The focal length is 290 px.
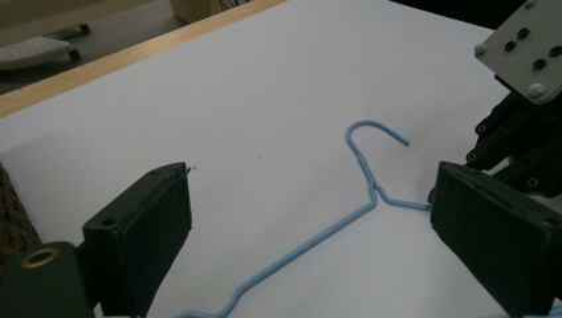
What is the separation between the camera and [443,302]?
190mm

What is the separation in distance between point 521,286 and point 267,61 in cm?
37.7

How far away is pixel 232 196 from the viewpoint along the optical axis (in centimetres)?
25.0

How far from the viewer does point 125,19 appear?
1.883m

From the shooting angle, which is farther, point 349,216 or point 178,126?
point 178,126

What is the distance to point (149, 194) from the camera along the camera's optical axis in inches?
2.93

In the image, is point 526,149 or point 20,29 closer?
point 526,149

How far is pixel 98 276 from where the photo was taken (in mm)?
63

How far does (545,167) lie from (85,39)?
7.066ft

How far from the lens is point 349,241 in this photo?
220 mm

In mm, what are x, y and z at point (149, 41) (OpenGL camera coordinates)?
(-220, 196, -477)

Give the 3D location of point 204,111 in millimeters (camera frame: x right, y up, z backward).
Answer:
(-87, 54, -326)

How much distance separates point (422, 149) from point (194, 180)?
0.725 ft

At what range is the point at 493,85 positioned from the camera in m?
0.347

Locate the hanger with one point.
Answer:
[332,232]

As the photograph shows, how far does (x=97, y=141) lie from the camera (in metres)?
0.299

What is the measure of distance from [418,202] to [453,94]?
0.172 m

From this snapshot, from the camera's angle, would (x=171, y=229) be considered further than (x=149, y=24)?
No
